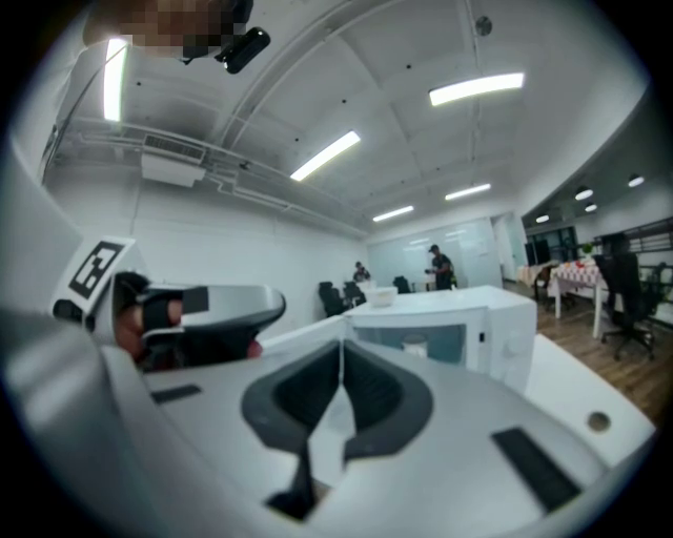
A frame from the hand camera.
pixel [412, 182] depth	4.2 m.
3D distance between pixel [272, 190] and pixel [412, 182]	4.0 m.
nearest to cam (pixel [326, 240]|pixel [297, 162])	Pixel [297, 162].
pixel [313, 163] depth value	2.1 m.
pixel [249, 238] depth (from camera)	3.0 m.
proximity winner pixel [222, 141] vs pixel [272, 190]	Pixel [222, 141].
